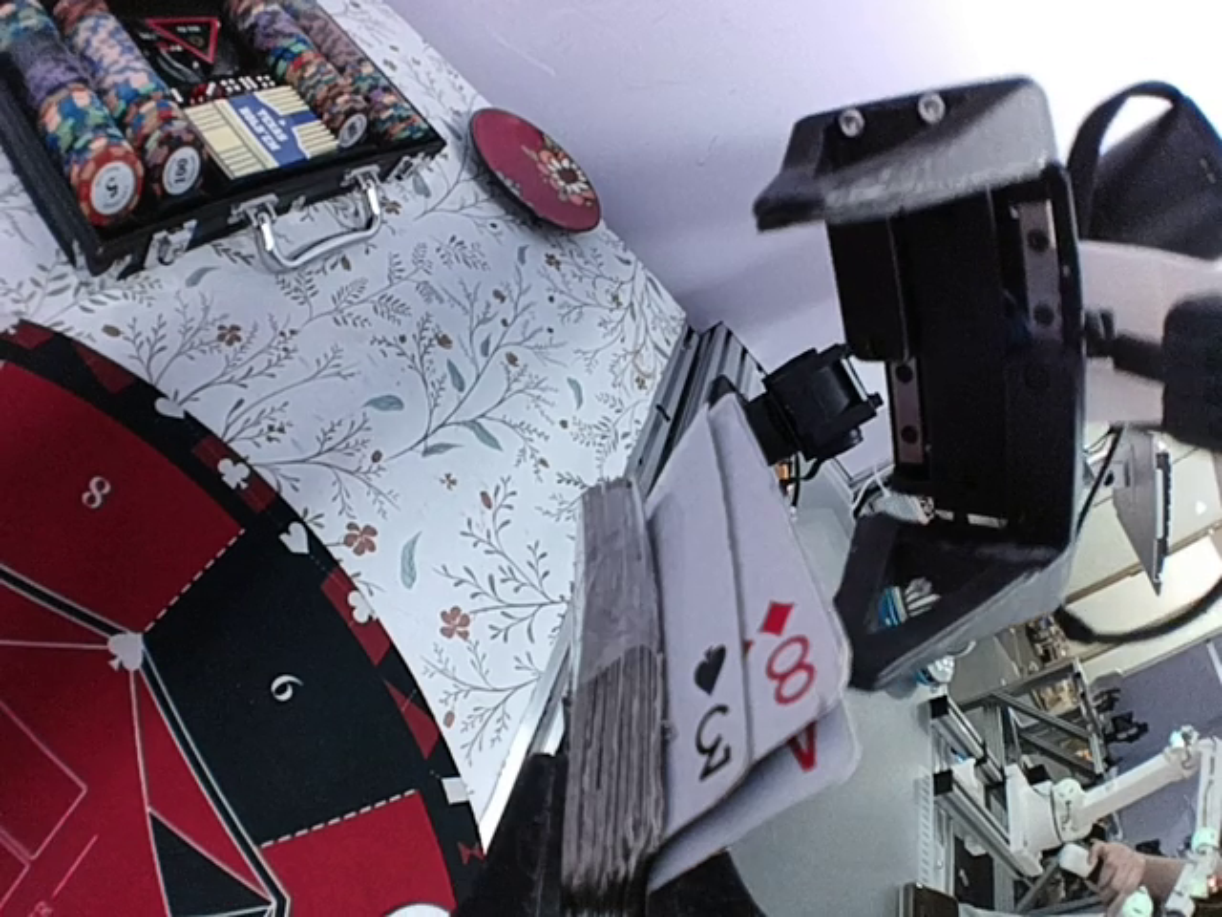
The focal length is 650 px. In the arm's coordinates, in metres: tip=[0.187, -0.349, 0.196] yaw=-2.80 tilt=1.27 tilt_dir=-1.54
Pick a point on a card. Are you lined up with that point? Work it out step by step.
Card: pixel (684, 511)
Where the gripper would land if lowered vertically: (261, 817)
Gap right in the picture ~ -0.001 m
Gap up in the picture ~ 0.043 m
Picture right, in the arm's axes = (cos(yaw), sin(yaw)) = (cos(-2.80), sin(-2.80)) = (-0.942, -0.335)
Picture up, in the arm's axes = (-sin(yaw), cos(yaw)) = (0.335, -0.942)
Move = gap right * picture right + gap up * picture up = -0.001 * (-0.942, -0.335) + 0.043 * (0.335, -0.942) = (0.015, -0.040) m
New position = tip + move = (0.187, -0.349) + (0.015, -0.040) = (0.202, -0.389) m
Length of the move = sqrt(0.015**2 + (-0.040)**2) = 0.043 m
Lined up (within 0.02 m)? 0.043 >= 0.02, so no
